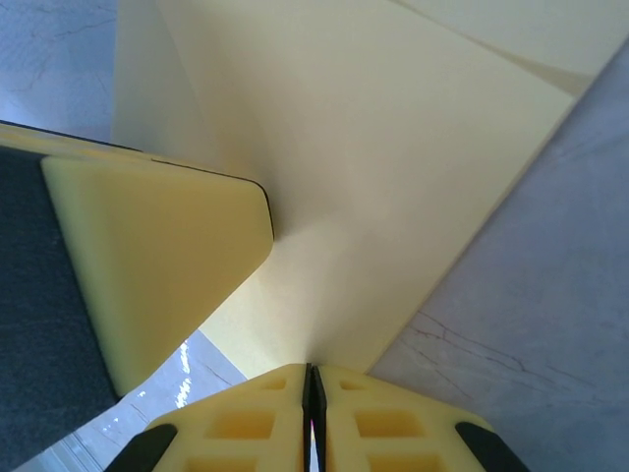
Looking through the gripper camera, what's the vertical distance between the gripper's aim line and the paper located at [385, 132] in m? Positive means up.
+0.060

right of the claw: the paper located at [385, 132]? (yes/no)
yes

